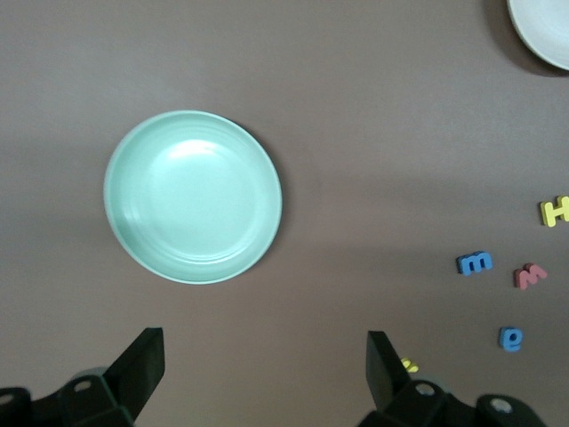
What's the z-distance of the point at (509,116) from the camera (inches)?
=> around 15.6 in
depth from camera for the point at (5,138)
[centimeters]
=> around 40.2 cm
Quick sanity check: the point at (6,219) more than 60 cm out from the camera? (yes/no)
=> no
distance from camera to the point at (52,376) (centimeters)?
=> around 47.1 cm
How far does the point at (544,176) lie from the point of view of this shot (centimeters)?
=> around 41.3 cm
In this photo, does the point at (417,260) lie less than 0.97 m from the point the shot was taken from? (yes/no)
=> yes
